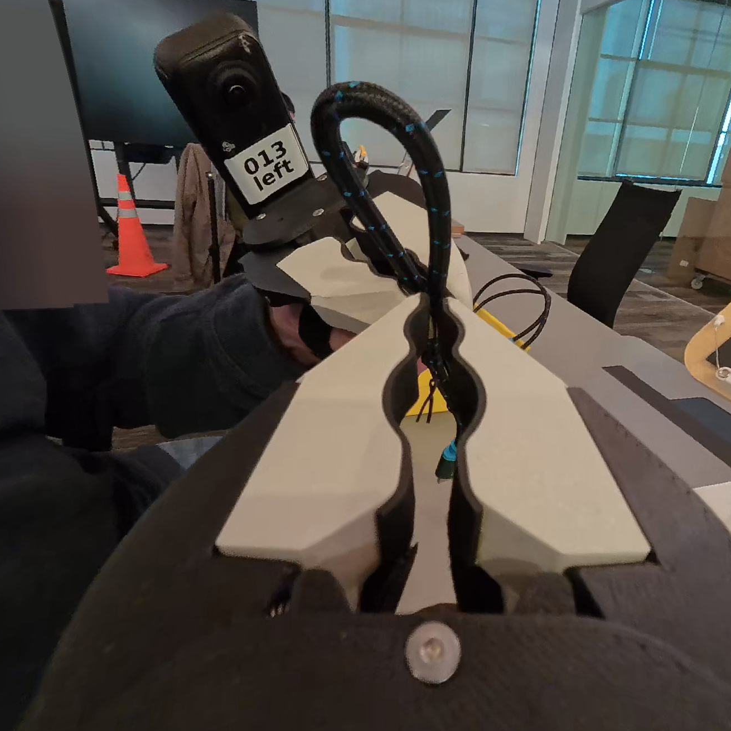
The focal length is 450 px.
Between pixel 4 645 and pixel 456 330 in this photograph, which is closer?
pixel 456 330

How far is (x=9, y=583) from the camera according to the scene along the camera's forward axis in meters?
0.267

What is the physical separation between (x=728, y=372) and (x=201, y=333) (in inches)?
19.41

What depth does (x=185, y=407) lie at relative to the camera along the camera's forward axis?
42.5cm

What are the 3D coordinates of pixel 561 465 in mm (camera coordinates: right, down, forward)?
(34, 17, 74)

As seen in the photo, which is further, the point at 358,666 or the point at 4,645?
the point at 4,645

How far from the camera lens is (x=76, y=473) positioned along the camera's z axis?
347 mm

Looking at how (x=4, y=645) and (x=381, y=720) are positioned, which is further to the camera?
(x=4, y=645)

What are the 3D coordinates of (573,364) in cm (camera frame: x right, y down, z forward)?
(40.7, -0.4, 81.8)

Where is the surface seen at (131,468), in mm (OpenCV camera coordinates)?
(-240, 106, 525)

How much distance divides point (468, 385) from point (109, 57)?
162.03 inches

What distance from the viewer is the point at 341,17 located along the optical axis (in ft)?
14.346

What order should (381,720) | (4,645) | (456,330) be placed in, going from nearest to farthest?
(381,720) < (456,330) < (4,645)

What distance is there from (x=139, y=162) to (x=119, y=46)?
734 millimetres

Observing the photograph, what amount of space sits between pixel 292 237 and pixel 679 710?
21.2 cm

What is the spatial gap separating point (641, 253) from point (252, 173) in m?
1.291

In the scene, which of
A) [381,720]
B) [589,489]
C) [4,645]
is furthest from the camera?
[4,645]

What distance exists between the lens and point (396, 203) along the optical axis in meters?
0.204

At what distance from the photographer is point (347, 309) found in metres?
0.171

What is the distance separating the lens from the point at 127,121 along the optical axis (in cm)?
337.7

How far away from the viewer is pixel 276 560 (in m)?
0.067

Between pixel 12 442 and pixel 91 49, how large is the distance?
3908mm

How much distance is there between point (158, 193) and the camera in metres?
3.942
